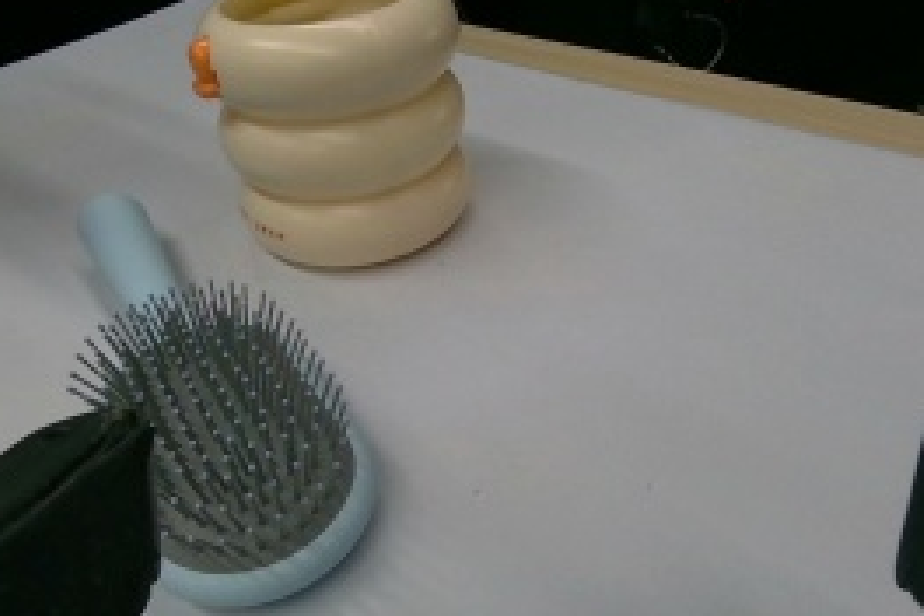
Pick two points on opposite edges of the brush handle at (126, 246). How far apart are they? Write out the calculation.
Real size ≈ 2.7 cm
Endpoints: (95, 262), (155, 233)
Size in pixels = √((155 - 95)² + (262 - 233)²) = 67 px
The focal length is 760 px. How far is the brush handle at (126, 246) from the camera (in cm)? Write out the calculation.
Depth = focal length · real size / size in pixels = 760 · 2.7 / 67 = 30.6 cm
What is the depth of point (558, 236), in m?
0.33
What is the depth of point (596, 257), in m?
0.32
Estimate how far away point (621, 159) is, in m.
0.38
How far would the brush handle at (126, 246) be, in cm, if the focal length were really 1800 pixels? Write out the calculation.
Depth = focal length · real size / size in pixels = 1800 · 2.7 / 67 = 72.5 cm
